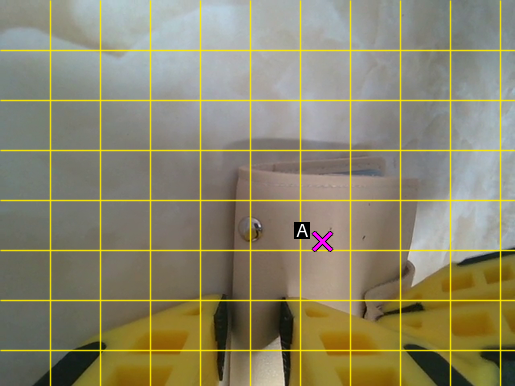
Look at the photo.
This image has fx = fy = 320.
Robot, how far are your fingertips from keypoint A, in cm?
approx. 2.9cm
